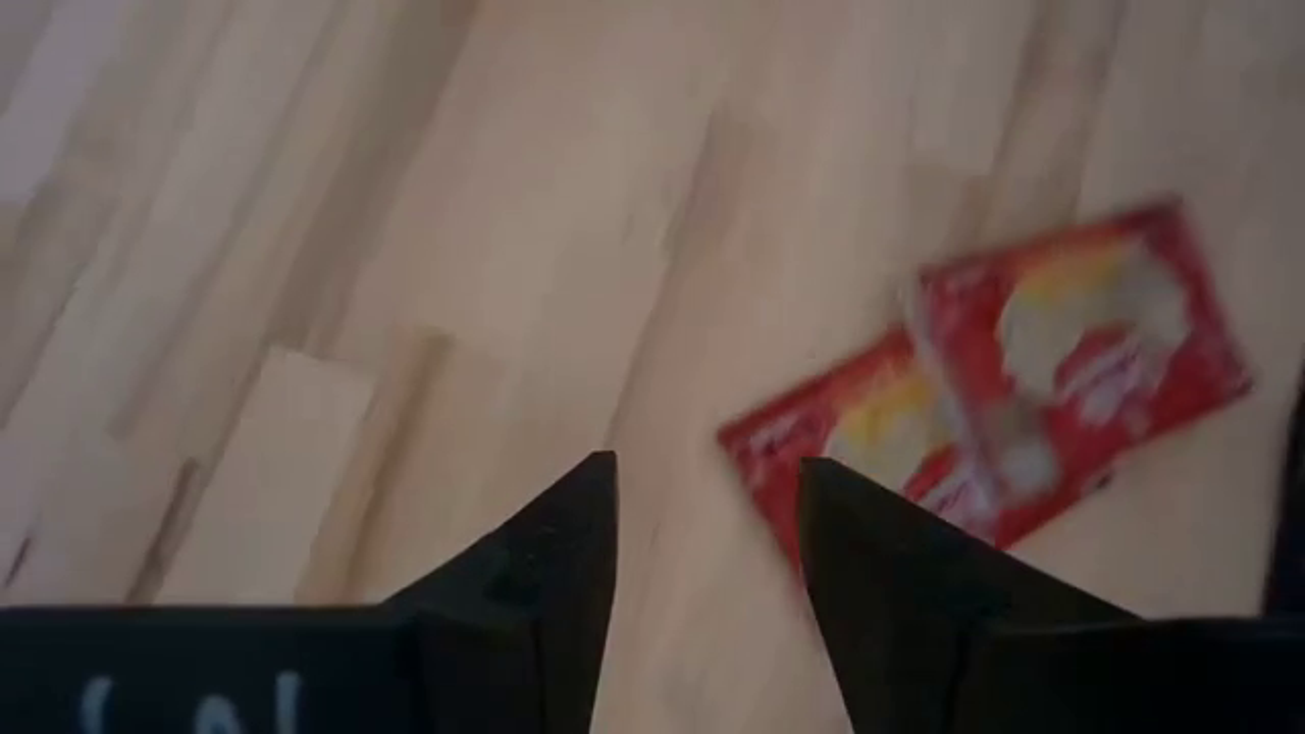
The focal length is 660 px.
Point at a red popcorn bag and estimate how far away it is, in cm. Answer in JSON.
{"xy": [1075, 345], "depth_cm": 29.8}
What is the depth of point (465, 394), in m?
0.261
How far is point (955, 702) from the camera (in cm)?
6.2
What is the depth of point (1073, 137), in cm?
33.1
